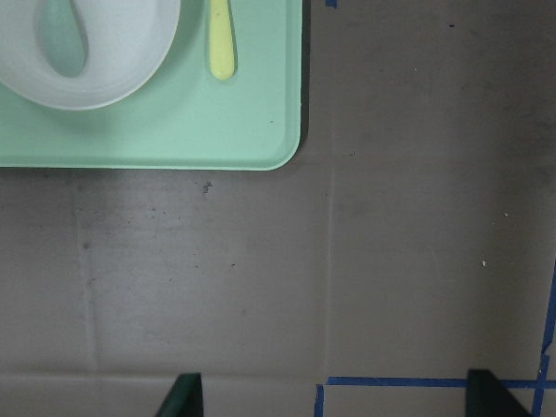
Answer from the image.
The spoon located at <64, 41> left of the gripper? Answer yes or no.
yes
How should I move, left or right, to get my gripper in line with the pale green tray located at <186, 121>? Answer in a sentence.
From the hand's current position, the pale green tray located at <186, 121> is to the left.
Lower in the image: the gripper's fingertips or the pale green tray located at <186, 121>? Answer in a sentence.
The gripper's fingertips are lower in the image.
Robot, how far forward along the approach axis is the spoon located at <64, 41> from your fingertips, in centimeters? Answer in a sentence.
Along the tool axis, the spoon located at <64, 41> sits beyond the tool tip by 24.7 cm.
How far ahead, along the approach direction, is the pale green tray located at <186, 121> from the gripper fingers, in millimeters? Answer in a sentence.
Looking down the gripper's axis, the fingertips are behind the pale green tray located at <186, 121> by 258 mm.
